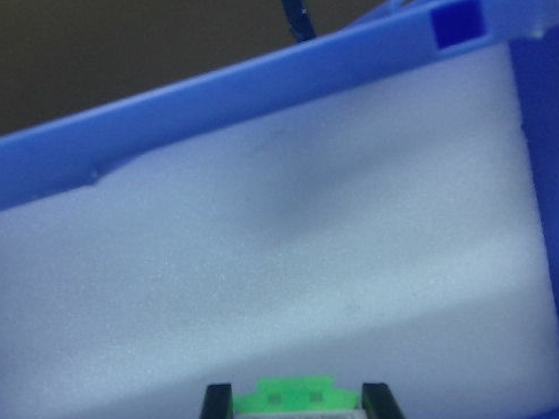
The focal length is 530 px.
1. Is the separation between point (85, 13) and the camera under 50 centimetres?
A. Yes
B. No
A.
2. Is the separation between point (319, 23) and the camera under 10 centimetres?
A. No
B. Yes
A.
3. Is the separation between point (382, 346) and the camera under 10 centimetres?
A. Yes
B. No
B.
